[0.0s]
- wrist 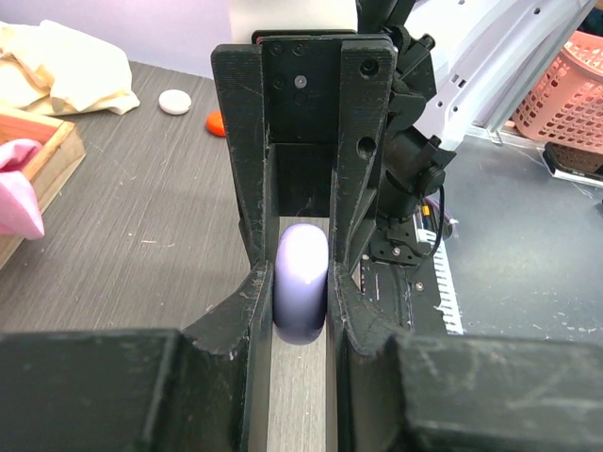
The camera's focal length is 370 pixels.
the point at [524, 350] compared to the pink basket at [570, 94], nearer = point at [524, 350]
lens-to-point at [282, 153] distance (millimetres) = 192
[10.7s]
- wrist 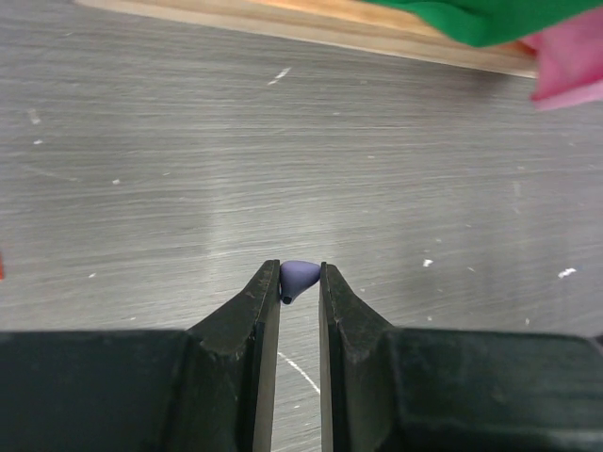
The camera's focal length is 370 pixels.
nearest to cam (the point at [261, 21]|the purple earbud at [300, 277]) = purple earbud at [300, 277]
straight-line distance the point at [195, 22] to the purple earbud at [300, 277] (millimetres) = 244
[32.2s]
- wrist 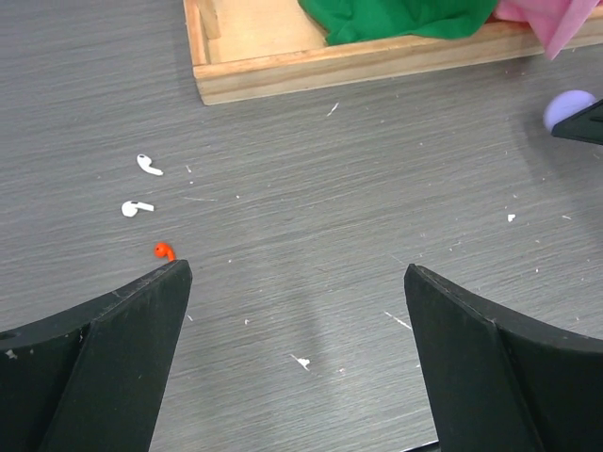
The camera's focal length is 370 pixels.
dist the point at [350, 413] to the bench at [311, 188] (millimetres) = 233
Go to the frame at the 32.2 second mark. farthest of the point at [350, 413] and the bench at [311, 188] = bench at [311, 188]
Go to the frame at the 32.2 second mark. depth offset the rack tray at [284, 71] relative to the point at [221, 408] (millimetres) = 69
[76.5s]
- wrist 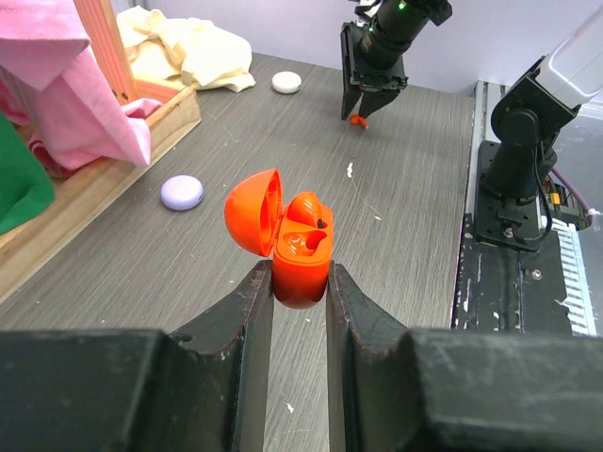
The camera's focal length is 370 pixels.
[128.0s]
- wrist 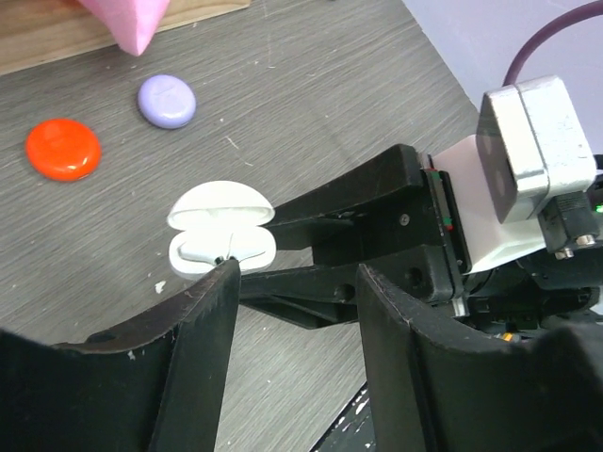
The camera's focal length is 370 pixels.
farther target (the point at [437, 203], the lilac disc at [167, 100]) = lilac disc at [167, 100]
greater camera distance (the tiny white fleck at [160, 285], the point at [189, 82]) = point at [189, 82]
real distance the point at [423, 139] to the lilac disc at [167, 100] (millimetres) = 323
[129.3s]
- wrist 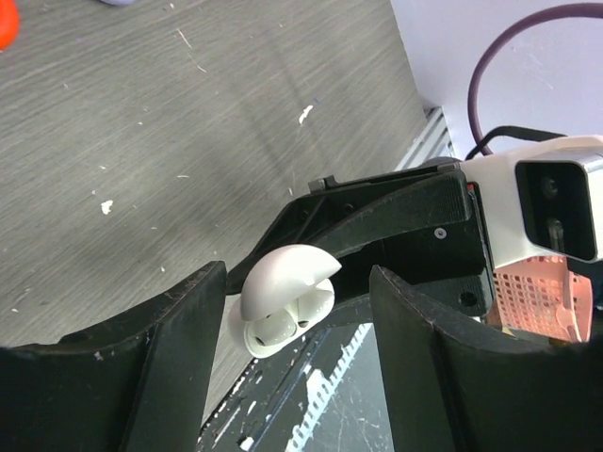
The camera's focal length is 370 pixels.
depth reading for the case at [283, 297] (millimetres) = 134
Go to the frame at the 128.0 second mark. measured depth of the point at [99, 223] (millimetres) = 291
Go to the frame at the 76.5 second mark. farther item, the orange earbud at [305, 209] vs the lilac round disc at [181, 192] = lilac round disc
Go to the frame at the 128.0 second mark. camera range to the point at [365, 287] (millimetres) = 125
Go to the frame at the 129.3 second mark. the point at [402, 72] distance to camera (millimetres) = 573
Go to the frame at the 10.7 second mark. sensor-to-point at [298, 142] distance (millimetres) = 328
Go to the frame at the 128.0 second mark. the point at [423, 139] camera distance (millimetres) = 485
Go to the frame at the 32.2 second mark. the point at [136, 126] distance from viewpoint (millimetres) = 432
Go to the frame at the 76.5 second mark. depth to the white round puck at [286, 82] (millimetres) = 619
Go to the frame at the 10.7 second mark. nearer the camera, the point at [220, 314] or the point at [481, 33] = point at [220, 314]
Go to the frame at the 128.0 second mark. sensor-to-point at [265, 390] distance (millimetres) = 313
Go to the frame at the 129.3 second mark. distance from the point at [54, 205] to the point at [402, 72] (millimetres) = 517
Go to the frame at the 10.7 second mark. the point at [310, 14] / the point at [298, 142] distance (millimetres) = 100
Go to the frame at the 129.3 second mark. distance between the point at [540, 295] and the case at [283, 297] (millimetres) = 830
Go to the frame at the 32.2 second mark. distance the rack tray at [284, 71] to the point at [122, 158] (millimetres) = 210
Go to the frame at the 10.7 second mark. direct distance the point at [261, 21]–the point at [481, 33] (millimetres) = 183
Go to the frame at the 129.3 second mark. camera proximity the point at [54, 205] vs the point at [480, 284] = point at [480, 284]
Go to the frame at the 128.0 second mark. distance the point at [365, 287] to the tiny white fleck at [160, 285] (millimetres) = 222
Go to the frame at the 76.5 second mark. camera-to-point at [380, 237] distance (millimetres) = 417
